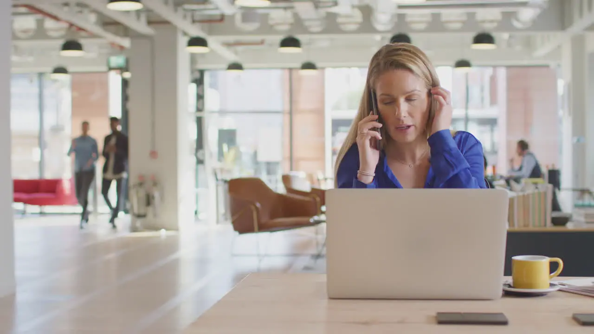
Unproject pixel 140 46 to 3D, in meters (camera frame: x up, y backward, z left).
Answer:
(1.98, -11.50, 2.55)

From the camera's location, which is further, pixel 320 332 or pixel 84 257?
pixel 84 257

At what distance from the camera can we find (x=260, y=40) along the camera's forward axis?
1330 cm

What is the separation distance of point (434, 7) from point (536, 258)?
29.1 ft

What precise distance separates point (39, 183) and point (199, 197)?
363cm

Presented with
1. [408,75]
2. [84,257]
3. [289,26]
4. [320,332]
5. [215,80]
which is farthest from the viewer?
[215,80]

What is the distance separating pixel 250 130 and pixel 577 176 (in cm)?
638

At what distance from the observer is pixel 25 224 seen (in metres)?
12.8

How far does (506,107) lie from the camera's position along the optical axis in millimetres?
14477

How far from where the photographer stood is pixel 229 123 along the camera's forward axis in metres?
14.5

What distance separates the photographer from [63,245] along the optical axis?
9.49 m

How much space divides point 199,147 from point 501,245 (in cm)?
1278

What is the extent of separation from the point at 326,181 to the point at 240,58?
10.3 feet

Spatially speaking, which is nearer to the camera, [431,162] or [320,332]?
[320,332]

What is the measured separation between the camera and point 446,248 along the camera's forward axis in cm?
158

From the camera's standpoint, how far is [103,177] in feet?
38.6

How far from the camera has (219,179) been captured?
1269cm

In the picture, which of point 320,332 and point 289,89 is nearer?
point 320,332

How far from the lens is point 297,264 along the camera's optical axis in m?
7.79

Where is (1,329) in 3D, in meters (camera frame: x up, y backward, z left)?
(-1.07, -4.65, 1.96)

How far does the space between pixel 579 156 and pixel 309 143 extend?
17.5 feet

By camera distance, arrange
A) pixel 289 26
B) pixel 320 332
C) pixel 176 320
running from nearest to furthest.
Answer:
1. pixel 320 332
2. pixel 176 320
3. pixel 289 26

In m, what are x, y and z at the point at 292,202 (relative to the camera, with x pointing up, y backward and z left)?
(-0.44, -8.52, 0.06)
